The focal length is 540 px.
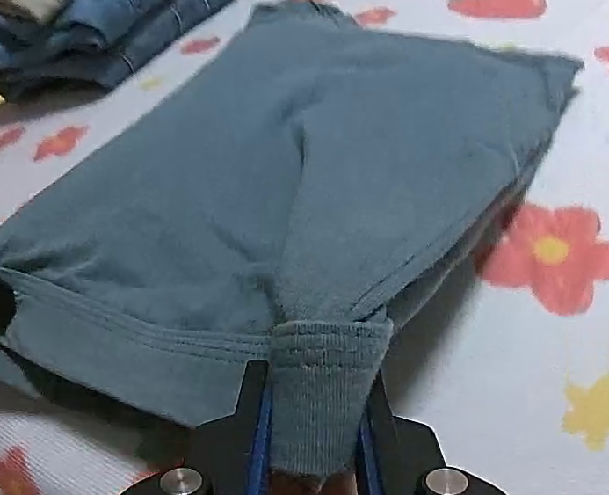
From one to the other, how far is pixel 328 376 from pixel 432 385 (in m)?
0.061

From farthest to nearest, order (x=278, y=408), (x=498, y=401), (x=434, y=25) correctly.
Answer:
(x=434, y=25) → (x=498, y=401) → (x=278, y=408)

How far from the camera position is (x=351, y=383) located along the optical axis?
0.344 feet

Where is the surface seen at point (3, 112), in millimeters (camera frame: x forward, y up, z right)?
(406, 109, -247)

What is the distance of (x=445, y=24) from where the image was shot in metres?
0.324

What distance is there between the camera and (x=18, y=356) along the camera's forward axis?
0.179 m

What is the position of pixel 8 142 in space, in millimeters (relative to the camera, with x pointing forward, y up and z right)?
(358, 74, -210)

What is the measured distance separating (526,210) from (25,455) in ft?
0.652

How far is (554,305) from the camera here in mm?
164

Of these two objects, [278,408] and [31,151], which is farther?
[31,151]

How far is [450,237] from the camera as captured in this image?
6.01 inches

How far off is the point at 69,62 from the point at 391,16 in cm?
22.2

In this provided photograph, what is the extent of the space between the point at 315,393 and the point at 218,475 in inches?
1.16

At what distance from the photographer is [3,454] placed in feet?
0.564

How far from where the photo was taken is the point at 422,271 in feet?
0.470

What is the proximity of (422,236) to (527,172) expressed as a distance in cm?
7.8

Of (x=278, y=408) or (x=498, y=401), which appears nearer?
(x=278, y=408)

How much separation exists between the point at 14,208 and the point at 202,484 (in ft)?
0.855

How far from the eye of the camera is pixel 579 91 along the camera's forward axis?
0.797 feet

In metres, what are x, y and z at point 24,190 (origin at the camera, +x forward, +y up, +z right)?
(0.299, 0.033, -0.163)

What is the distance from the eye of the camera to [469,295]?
6.92 inches

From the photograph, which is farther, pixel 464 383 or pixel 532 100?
pixel 532 100

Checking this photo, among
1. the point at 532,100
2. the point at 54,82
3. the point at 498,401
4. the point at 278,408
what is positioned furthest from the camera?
the point at 54,82
